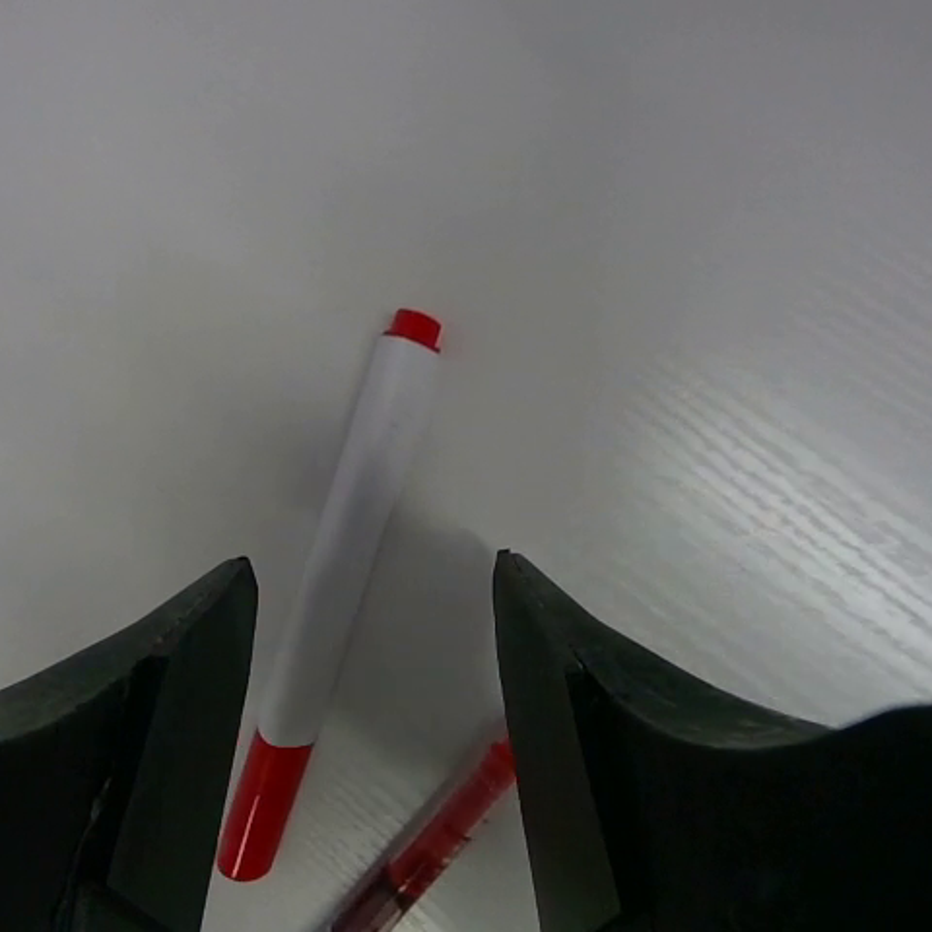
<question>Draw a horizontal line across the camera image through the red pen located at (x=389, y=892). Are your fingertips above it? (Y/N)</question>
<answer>Y</answer>
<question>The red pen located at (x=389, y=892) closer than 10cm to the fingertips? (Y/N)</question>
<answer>Y</answer>
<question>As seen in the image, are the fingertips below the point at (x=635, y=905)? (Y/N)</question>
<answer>N</answer>
